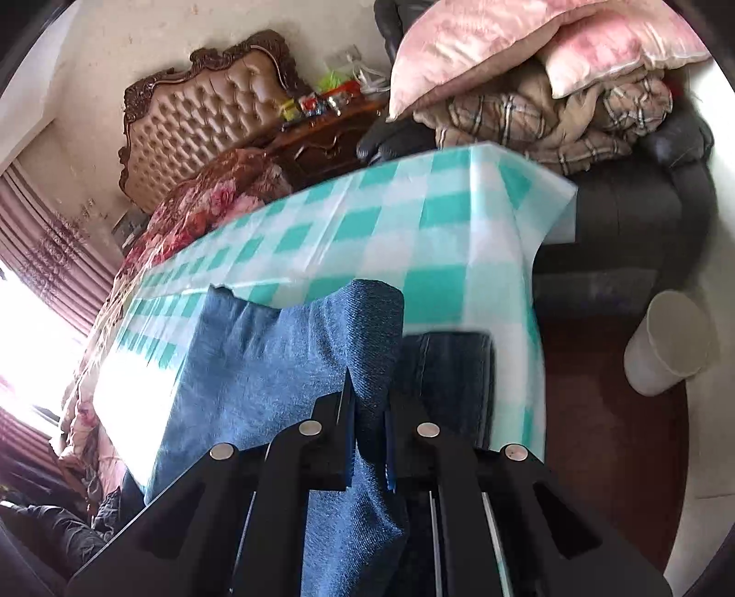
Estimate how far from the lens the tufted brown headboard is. I'd estimate 1126 mm.
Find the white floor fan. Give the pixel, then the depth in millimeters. The camera can't see the white floor fan from here.
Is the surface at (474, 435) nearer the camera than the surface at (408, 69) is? Yes.
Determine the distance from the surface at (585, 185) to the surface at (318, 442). About 581 mm apart.
